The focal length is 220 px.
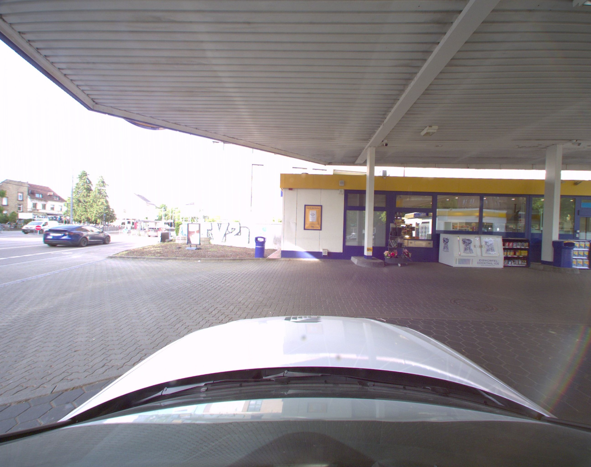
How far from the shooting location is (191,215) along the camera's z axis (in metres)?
18.7

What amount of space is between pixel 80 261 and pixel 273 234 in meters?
9.49

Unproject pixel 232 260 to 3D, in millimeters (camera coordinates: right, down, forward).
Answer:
(-2853, 1197, 9426)

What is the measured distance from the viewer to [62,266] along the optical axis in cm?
906

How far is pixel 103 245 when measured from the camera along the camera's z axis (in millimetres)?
18538

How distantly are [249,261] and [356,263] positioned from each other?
14.2ft

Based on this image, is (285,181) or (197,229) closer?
(285,181)

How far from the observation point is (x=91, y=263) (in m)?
9.76

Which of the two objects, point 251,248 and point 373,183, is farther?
point 251,248

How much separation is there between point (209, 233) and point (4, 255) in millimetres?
10728

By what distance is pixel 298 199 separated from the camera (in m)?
9.37

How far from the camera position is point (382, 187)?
9.14 metres

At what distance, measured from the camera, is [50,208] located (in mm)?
67723

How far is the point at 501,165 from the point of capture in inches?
415

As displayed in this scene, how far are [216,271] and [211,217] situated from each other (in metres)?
33.8

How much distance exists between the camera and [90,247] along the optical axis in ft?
54.5

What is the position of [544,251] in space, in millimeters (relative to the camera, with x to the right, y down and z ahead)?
(9298, 724, 8393)

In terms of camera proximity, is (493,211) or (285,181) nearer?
(285,181)

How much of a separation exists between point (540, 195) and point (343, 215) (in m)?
8.04

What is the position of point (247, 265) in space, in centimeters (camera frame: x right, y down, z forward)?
(-199, 124, 839)

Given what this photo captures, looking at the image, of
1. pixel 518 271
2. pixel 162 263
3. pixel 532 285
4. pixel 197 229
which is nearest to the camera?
pixel 532 285

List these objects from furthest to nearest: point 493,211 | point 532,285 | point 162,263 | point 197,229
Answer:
point 493,211
point 197,229
point 162,263
point 532,285

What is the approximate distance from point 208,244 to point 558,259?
19533 millimetres
